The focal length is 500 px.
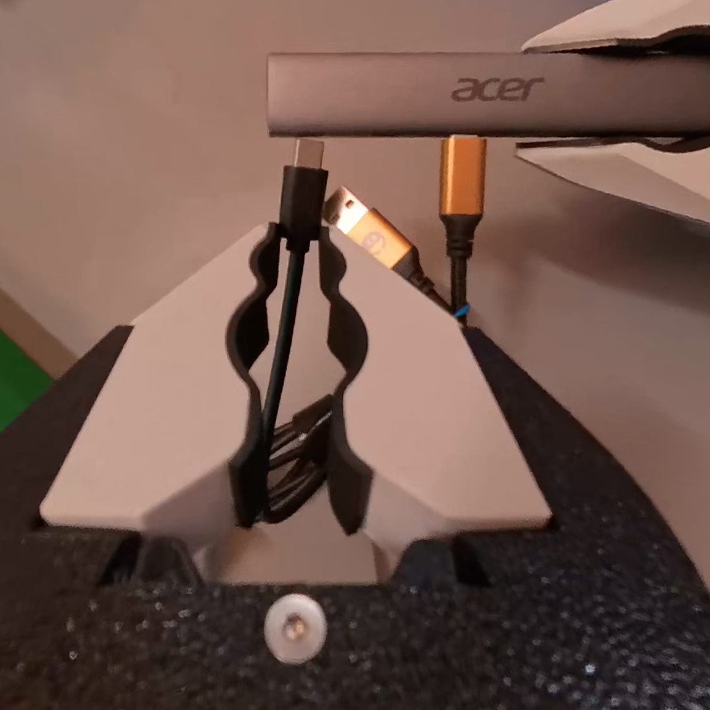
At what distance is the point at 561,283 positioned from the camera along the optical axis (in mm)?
250

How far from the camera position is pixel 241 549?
0.259 m

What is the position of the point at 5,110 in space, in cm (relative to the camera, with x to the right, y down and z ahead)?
(-21.7, -15.2, 27.1)

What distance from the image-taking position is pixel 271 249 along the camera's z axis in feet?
0.392

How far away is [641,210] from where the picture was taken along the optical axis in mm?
247

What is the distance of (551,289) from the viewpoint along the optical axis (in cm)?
25.0

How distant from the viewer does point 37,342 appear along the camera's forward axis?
0.268 meters

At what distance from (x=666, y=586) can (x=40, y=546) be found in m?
0.073

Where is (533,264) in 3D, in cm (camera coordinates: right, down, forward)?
(8.5, -4.7, 25.1)

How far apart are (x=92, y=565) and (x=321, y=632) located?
0.091ft

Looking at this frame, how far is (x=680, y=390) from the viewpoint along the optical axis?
0.807 ft

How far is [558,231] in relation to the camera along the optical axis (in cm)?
25.0

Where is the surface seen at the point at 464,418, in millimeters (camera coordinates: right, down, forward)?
(16, 9, 83)

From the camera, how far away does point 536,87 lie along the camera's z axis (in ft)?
0.424
